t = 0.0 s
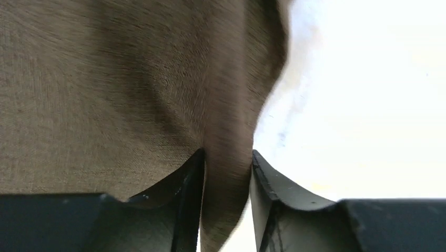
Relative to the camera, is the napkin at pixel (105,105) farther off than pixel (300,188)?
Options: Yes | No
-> Yes
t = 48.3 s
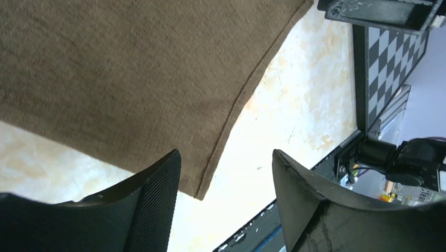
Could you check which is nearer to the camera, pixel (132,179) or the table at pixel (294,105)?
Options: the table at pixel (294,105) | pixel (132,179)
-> pixel (132,179)
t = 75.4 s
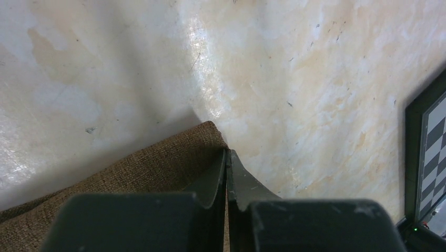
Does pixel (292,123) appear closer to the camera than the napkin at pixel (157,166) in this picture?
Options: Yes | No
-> No
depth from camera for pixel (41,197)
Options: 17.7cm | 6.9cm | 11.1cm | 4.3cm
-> 11.1cm
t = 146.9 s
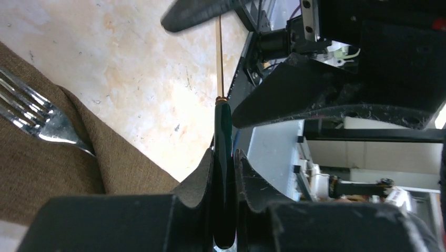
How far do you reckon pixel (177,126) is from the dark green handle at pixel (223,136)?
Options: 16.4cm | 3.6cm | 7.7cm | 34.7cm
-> 16.4cm
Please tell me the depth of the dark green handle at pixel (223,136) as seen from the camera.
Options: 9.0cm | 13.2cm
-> 13.2cm
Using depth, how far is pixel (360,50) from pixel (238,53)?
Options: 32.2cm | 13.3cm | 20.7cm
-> 32.2cm
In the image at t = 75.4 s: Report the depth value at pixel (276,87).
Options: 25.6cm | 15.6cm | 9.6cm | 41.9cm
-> 15.6cm
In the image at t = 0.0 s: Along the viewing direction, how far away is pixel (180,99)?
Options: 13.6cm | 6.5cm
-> 13.6cm
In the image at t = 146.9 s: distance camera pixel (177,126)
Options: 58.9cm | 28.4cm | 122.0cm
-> 28.4cm
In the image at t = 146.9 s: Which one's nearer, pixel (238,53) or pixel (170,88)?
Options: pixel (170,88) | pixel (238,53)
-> pixel (170,88)
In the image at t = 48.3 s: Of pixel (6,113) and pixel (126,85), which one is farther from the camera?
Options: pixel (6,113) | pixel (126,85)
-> pixel (126,85)
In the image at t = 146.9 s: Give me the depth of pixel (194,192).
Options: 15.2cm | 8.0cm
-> 8.0cm
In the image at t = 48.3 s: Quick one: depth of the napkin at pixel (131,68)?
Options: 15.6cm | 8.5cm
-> 15.6cm
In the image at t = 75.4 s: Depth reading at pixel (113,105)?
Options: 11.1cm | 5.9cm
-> 11.1cm
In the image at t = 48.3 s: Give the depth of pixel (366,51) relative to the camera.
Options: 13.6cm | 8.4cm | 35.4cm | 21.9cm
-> 35.4cm
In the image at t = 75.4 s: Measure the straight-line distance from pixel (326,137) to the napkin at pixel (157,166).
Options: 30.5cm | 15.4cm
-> 15.4cm
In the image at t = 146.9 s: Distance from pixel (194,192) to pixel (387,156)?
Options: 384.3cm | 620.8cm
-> 384.3cm
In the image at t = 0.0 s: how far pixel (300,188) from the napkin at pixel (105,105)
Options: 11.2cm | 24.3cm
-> 11.2cm
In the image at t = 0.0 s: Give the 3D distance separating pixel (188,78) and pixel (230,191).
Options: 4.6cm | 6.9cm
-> 6.9cm
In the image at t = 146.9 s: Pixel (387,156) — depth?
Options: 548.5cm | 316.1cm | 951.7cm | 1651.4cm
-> 316.1cm
